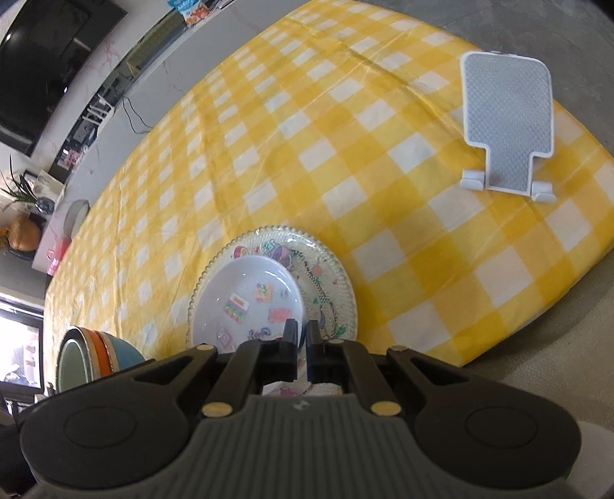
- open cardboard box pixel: no open cardboard box in view
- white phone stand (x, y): (507, 119)
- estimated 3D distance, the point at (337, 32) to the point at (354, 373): 41.1 centimetres
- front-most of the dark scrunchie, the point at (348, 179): not in view
